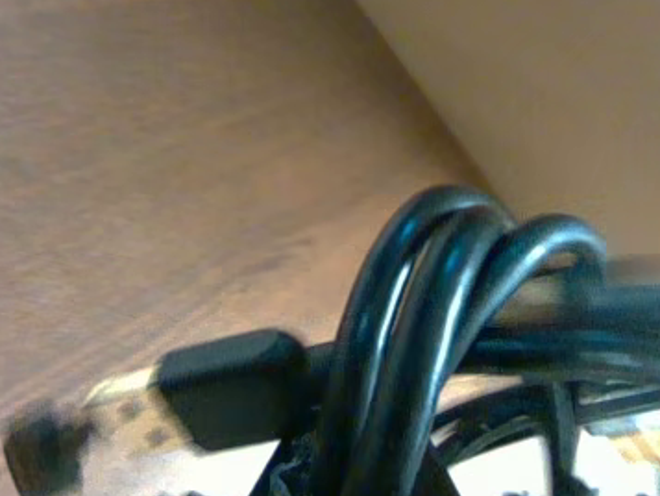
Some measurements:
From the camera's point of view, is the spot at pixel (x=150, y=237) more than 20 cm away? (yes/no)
yes
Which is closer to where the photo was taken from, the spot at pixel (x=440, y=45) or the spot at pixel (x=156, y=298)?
spot at pixel (x=156, y=298)
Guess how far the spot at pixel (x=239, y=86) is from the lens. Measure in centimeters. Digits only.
60.1
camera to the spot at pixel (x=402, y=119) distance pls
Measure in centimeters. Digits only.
77.5
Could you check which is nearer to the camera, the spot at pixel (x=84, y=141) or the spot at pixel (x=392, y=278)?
spot at pixel (x=392, y=278)
